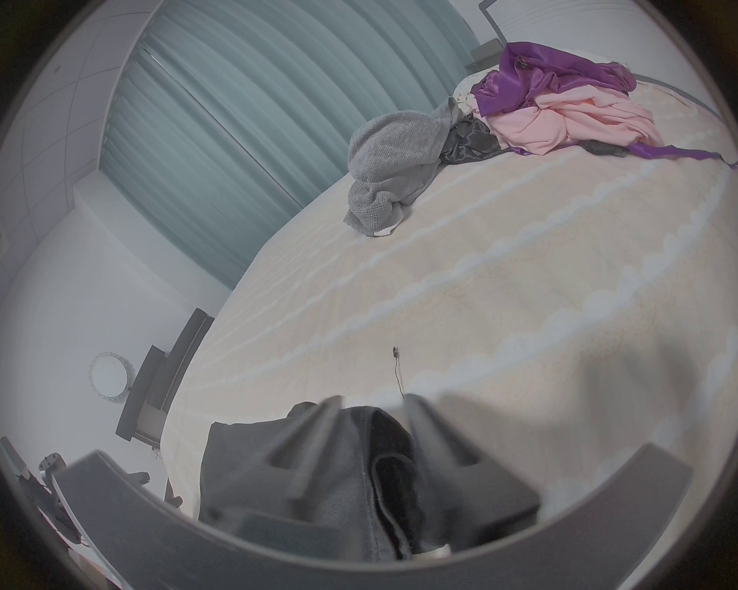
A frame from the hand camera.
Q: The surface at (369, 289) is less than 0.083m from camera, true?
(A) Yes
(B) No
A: (B)
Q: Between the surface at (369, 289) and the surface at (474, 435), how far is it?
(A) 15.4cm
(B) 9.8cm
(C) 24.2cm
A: (A)
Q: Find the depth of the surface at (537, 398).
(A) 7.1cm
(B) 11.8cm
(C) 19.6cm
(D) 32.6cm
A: (A)
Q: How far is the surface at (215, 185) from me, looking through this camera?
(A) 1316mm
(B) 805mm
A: (A)
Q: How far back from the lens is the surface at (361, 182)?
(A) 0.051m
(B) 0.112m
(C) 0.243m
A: (C)
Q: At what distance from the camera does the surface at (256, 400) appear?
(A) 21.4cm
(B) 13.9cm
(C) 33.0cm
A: (A)
